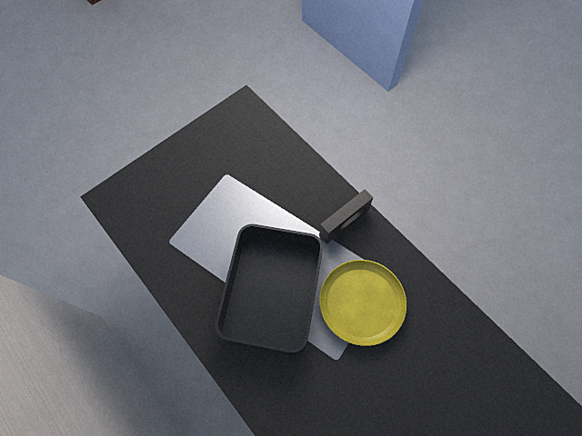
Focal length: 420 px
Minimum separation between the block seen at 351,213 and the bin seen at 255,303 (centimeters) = 2.1
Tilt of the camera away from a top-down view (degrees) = 23
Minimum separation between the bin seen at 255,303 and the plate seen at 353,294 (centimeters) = 1.0
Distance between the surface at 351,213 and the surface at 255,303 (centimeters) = 30.5
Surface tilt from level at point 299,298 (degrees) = 0
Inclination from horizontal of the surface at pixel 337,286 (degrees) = 1
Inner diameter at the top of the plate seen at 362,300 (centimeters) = 19.0
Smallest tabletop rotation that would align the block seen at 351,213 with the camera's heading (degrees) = 54
